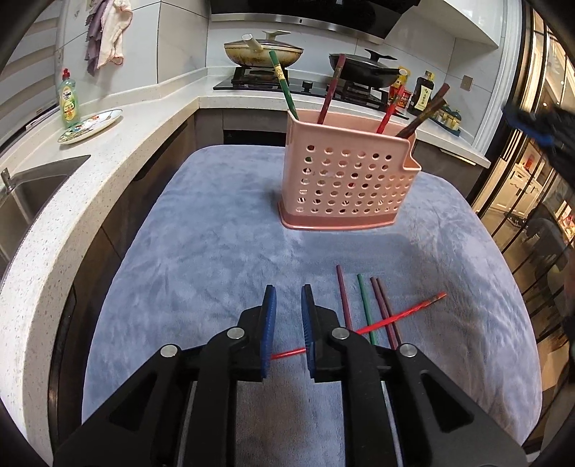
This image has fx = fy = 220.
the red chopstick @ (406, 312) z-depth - 22.1 centimeters
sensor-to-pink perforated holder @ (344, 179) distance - 24.5 centimeters
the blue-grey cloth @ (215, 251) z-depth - 25.5 centimeters
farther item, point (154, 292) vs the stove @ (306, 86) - the stove @ (306, 86)
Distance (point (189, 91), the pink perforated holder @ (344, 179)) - 68.1 centimeters
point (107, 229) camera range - 25.0 centimeters
